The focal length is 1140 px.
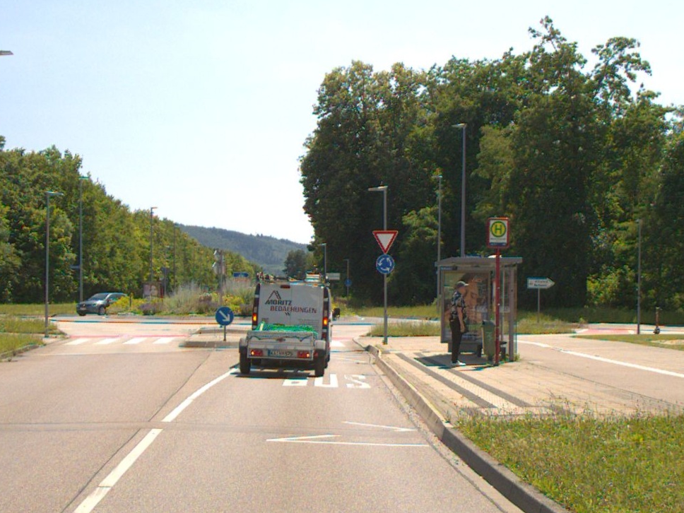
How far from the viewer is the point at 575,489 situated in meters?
8.22

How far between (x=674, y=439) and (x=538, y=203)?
68781 millimetres

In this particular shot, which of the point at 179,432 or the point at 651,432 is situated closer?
the point at 651,432

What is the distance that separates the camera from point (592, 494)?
7.85 m

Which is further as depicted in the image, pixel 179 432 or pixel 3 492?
pixel 179 432

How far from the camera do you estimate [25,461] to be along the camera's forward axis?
419 inches

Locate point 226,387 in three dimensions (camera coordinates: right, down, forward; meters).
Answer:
(-2.11, 2.27, 20.62)

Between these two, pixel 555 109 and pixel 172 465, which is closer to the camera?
pixel 172 465

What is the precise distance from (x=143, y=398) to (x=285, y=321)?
870 cm

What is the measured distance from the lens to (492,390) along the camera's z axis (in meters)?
18.7

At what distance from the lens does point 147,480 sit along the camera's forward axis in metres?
9.57

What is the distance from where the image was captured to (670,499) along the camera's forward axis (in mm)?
8088

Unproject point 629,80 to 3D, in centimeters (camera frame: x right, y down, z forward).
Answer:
(1988, -1161, 8009)

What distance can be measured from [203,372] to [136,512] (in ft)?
55.1

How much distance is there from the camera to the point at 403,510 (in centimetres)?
856

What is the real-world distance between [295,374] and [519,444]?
1534 cm

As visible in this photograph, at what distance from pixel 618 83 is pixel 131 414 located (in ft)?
231

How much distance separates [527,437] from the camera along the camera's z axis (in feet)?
37.8

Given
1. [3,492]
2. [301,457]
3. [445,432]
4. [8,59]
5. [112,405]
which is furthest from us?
[8,59]

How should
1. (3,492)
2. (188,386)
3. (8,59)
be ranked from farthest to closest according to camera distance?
(8,59) > (188,386) > (3,492)

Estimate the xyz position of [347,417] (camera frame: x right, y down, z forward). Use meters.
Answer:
(0.07, 2.16, 16.03)

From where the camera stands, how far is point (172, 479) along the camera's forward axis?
974 centimetres

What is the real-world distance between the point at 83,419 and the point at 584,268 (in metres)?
67.2
